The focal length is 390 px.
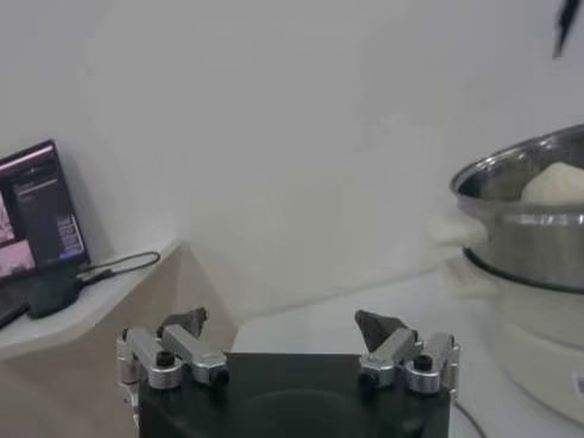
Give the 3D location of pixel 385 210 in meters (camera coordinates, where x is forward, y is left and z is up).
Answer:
(0.707, -0.166, 0.016)

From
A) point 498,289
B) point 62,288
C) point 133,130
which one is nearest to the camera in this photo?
point 498,289

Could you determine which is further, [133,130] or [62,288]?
[133,130]

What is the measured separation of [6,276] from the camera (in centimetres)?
74.8

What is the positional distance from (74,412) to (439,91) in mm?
1016

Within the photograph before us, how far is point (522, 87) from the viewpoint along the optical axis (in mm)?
642

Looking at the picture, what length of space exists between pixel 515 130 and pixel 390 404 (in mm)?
650

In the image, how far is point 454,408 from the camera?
42.1 centimetres

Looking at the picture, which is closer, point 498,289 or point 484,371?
point 498,289

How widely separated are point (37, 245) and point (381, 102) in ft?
2.29

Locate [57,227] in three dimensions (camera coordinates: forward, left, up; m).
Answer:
(0.725, 0.453, -0.017)

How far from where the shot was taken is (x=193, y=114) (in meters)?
0.70

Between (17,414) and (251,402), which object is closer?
(251,402)

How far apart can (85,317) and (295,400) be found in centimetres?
41.0

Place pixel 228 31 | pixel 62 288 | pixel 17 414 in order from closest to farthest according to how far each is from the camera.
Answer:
pixel 62 288, pixel 228 31, pixel 17 414

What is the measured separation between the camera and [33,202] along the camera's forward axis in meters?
0.73

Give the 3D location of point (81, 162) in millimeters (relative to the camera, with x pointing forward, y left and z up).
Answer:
(732, 408, 109)

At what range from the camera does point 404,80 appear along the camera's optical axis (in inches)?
25.79

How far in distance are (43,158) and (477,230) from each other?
2.432 ft

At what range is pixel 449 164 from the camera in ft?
2.23

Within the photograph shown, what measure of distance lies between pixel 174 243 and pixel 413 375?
0.64 meters

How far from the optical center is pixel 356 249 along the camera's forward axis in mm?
727

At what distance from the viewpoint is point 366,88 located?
66.3 cm
